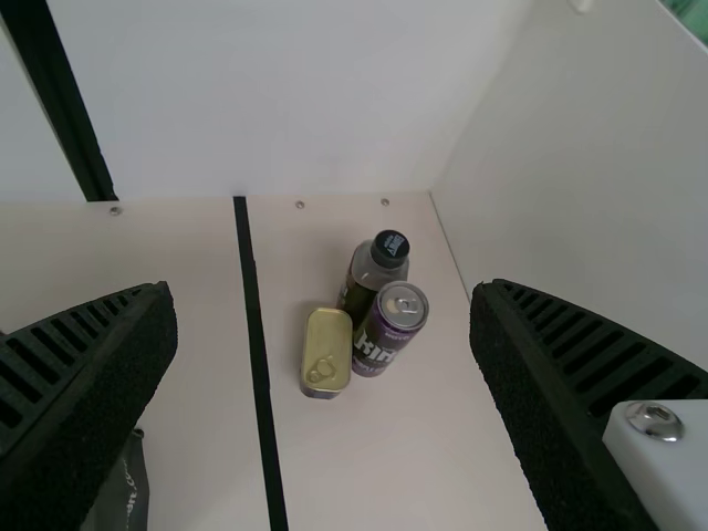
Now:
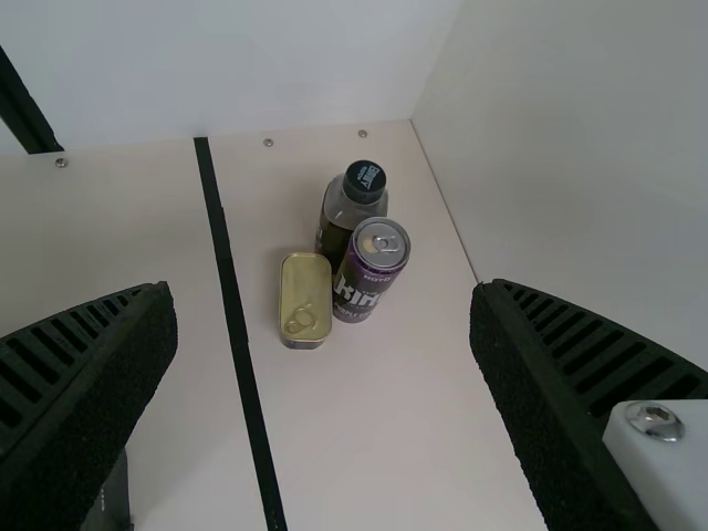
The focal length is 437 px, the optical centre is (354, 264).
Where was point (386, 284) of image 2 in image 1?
[404, 343]
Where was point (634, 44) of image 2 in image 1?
[628, 151]
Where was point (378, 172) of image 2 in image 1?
[403, 241]
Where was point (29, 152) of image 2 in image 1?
[88, 199]
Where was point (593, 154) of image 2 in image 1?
[594, 238]
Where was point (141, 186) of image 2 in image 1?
[183, 236]
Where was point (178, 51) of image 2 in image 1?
[233, 124]
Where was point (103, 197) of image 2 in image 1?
[149, 244]
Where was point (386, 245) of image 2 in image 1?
[407, 306]
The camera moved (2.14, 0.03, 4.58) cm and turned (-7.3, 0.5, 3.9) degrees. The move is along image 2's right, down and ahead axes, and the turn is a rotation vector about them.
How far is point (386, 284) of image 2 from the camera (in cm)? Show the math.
Same point in image 1: (404, 343)
Lens distortion: small
Without the rotation = (404, 343) rotated by (7.3, -0.5, -3.9) degrees = (403, 283)
Parallax in x = 403 − 386 = 17 px
Pixels from centre = 403 − 354 = 49 px
Depth = (focal length × move right − pixels from centre × move ahead) ÷ parallax = (437 × 2.14 − 49 × 4.58) ÷ 17 = (935.18 − 224.42) ÷ 17 = 710.76 ÷ 17 = 41.8 cm
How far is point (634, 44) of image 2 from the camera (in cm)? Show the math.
Same point in image 1: (628, 151)
Lens distortion: small
Without the rotation = (628, 151) rotated by (7.3, -0.5, -3.9) degrees = (624, 71)
Parallax in y = 71 − 44 = 27 px
Pixels from centre = 71 − 264 = -193 px
Depth = (focal length × move down − pixels from centre × move ahead) ÷ parallax = (437 × 0.03 − (-193) × 4.58) ÷ 27 = (13.11 − (-883.94)) ÷ 27 = 897.05 ÷ 27 = 33.2 cm
